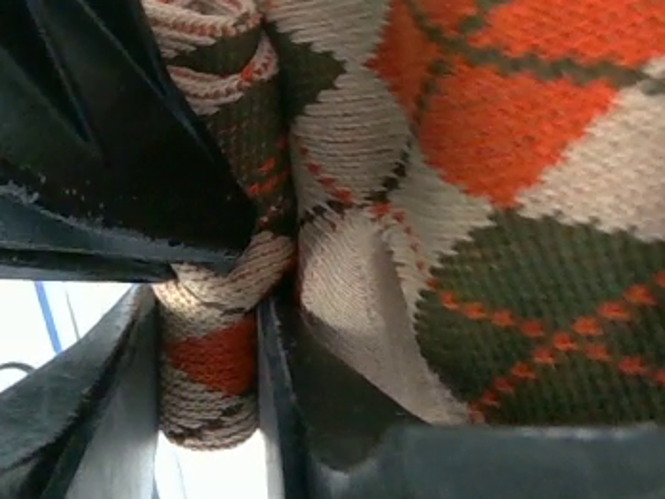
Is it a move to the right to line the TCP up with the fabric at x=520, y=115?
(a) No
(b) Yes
b
